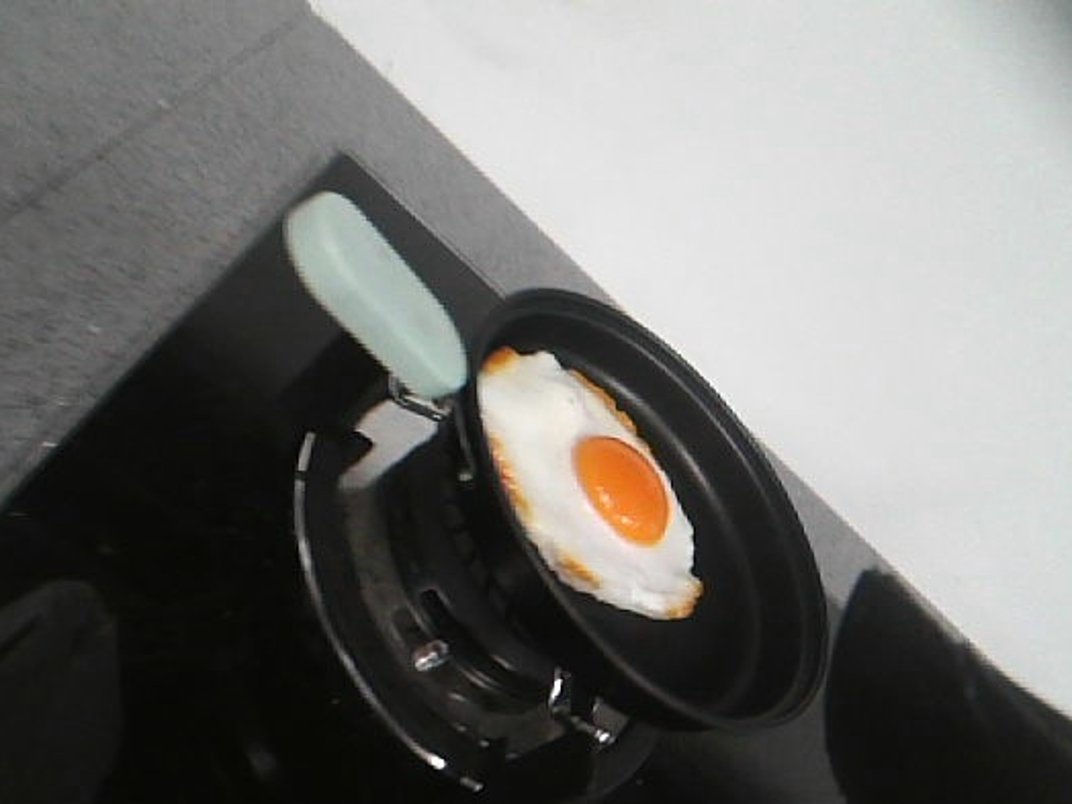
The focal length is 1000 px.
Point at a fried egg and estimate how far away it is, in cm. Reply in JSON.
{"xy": [592, 485], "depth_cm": 33.5}
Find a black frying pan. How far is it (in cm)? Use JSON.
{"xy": [751, 594], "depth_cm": 38.1}
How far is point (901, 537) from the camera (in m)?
0.677
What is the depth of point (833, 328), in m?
0.591
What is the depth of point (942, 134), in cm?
51.2
